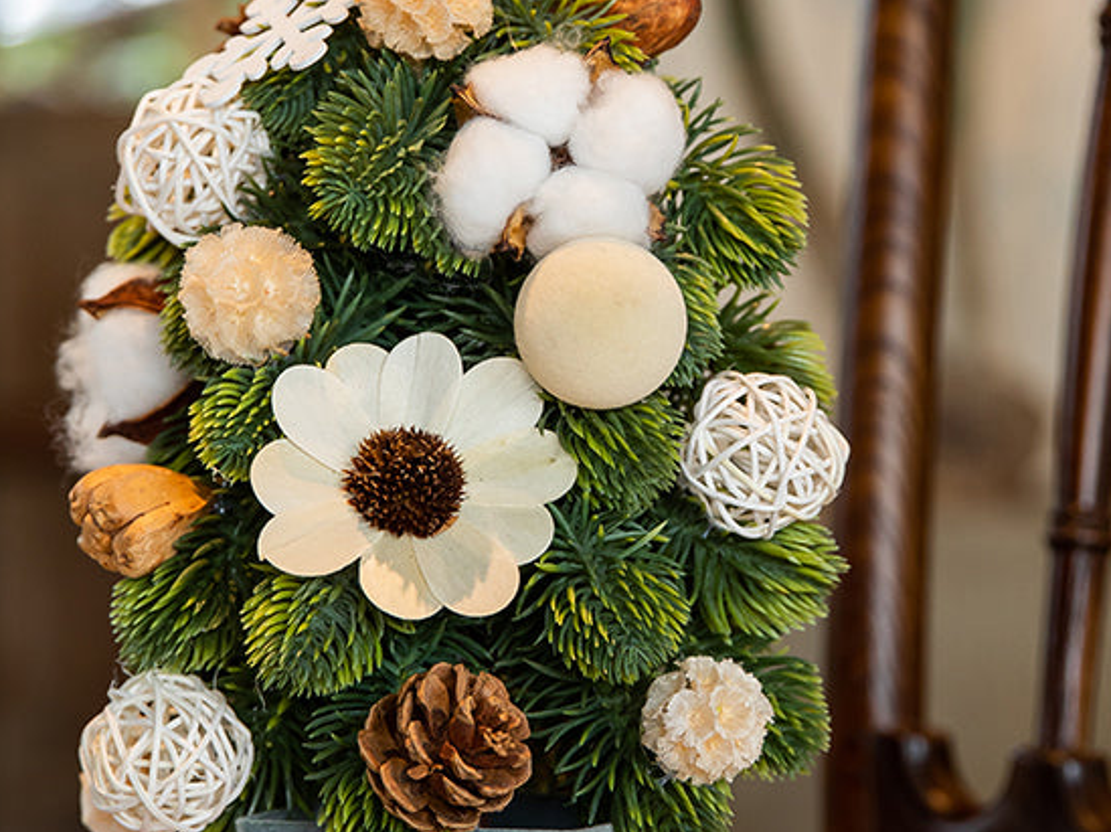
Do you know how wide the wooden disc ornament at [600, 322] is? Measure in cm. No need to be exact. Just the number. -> 3
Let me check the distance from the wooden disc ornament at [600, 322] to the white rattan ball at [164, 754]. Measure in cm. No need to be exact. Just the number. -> 12
